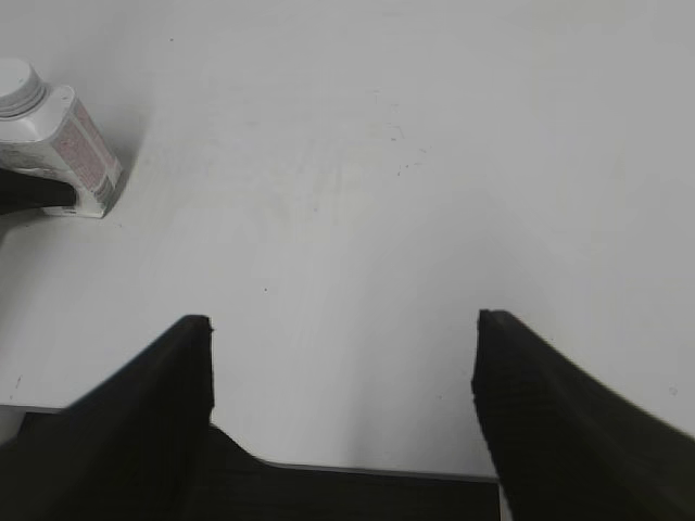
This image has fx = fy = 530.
The camera is separated from point column 409, row 402 by 341 mm.
The distance from the camera to point column 543, row 424 comes out to 86 mm.
Of point column 445, row 94 and point column 312, row 457, the one farther from the camera is point column 445, row 94.
When point column 134, row 495 and point column 229, row 232 are compared by camera distance, the farther is point column 229, row 232.
Along the camera's viewing axis, point column 384, row 216 is 422 mm out.
The distance of point column 384, row 216 from point column 543, row 424 is about 339 mm.
